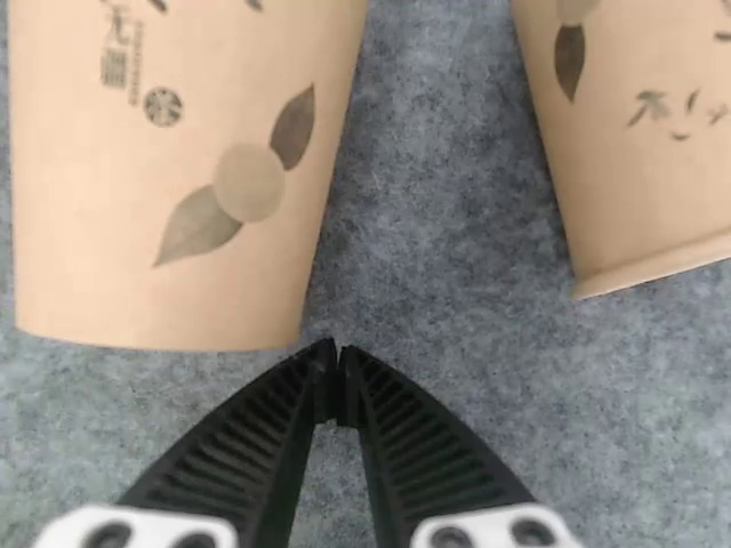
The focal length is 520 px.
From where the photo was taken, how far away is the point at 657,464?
0.14 m

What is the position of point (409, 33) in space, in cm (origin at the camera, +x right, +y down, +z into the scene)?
(1.4, -6.6, 14.6)

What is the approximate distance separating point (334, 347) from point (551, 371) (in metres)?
0.06

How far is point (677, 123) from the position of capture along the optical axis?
89 millimetres

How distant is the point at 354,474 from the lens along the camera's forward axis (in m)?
0.13

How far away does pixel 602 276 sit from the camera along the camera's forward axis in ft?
0.34

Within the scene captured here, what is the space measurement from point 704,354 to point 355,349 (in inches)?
3.83

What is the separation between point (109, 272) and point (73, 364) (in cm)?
6.2

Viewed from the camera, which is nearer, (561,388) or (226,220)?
(226,220)

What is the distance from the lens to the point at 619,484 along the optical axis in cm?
13.8

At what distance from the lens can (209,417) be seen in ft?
0.32

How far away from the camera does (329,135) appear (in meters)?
0.10

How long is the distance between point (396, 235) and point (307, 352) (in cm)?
4.2

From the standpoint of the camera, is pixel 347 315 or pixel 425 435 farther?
pixel 347 315

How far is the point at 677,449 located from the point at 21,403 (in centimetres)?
17.2

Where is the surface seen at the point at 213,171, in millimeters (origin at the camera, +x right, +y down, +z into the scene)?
(-25, -16, 87)

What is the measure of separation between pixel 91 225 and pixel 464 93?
4.09 inches

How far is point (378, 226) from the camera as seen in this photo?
14.1 centimetres

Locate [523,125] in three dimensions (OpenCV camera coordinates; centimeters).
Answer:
(4.6, -4.0, 14.6)

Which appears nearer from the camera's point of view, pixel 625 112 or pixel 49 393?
pixel 625 112

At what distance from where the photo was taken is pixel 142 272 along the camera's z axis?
8.7cm
